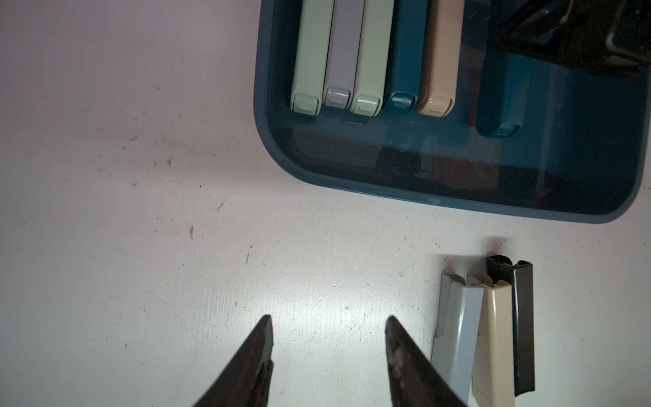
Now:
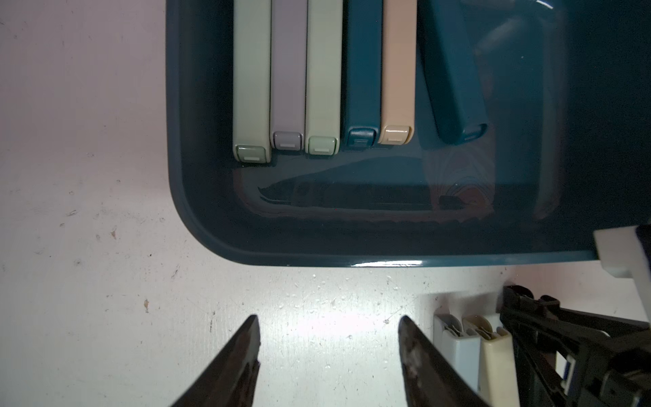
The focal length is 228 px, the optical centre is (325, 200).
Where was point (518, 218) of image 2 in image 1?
[519, 197]
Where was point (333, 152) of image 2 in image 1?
[374, 112]
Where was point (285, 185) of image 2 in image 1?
[326, 140]
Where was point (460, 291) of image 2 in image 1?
[465, 255]
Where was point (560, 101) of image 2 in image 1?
[561, 102]
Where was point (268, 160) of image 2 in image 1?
[317, 112]
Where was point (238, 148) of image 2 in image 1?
[295, 96]
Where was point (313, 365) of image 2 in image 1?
[334, 305]
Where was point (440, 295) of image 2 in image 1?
[449, 256]
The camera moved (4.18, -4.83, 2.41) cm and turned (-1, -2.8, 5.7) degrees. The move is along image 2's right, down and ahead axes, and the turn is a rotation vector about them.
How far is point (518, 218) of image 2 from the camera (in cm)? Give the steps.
Match in image 1: (519, 197)
Lens distortion: small
Without the rotation = (519, 197) rotated by (1, 2.8, -5.7) degrees = (538, 172)
Parallax in y = 172 - 218 = -46 px
Pixels from centre = 172 - 200 = -28 px
Depth = (focal length * move down - pixels from centre * move ahead) / parallax = (228 * (-4.83) - (-28) * 2.41) / (-46) = (-1101.24 - (-67.48)) / (-46) = -1033.76 / (-46) = 22.5 cm
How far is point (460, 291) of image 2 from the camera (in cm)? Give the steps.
Match in image 1: (465, 255)
Lens distortion: small
Without the rotation = (465, 255) rotated by (1, 2.8, -5.7) degrees = (485, 237)
Parallax in y = 237 - 291 = -54 px
Pixels from centre = 237 - 200 = 37 px
Depth = (focal length * move down - pixels from centre * move ahead) / parallax = (228 * (-4.83) - 37 * 2.41) / (-54) = (-1101.24 - 89.17) / (-54) = -1190.41 / (-54) = 22.0 cm
